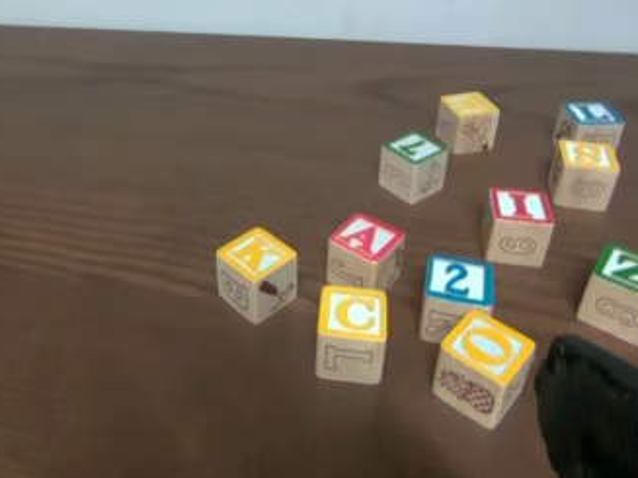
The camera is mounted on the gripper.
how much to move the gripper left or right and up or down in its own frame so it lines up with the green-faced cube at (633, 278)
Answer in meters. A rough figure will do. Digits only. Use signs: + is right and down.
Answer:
[0.19, 0.11]
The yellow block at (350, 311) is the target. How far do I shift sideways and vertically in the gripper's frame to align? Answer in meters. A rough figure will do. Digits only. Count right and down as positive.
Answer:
[0.06, 0.12]
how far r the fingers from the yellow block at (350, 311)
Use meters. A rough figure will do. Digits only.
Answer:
0.20
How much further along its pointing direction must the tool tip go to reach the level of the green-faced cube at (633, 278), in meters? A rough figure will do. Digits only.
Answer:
0.16
